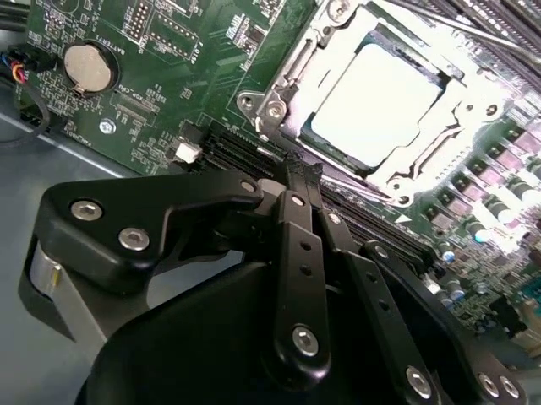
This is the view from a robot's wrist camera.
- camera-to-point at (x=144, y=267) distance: 69 millimetres
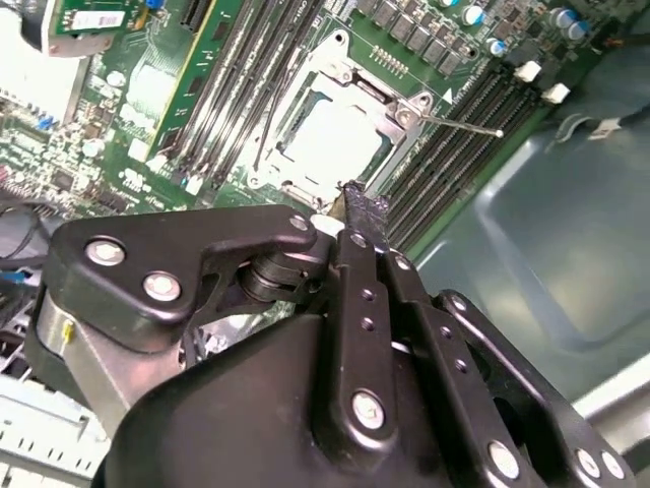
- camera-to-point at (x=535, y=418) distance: 91 millimetres
